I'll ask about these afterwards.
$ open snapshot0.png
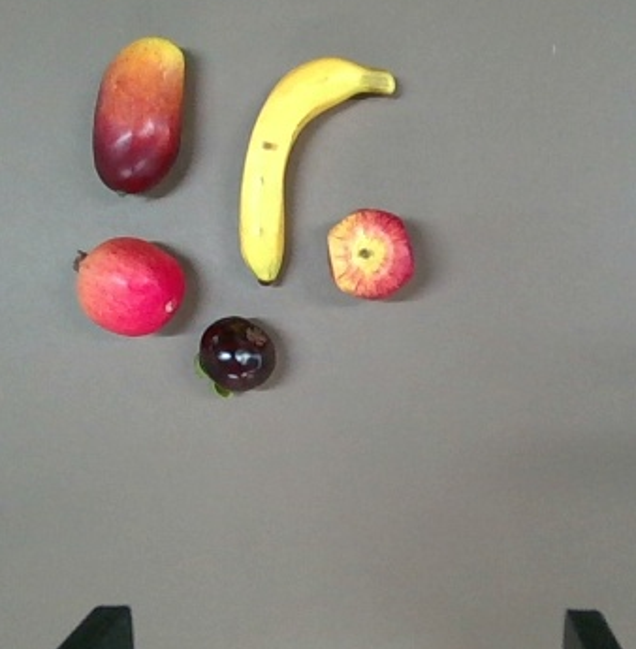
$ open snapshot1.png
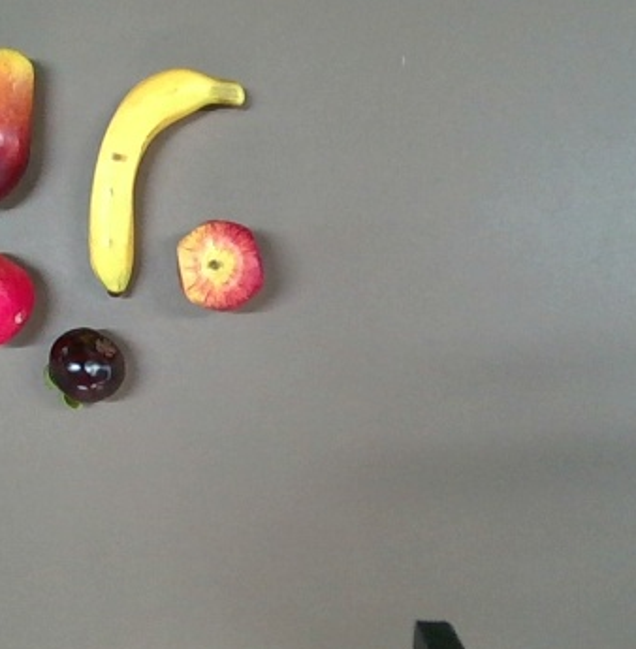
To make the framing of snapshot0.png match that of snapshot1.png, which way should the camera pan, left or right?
right
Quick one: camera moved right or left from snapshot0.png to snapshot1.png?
right
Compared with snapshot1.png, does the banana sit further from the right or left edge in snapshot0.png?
left
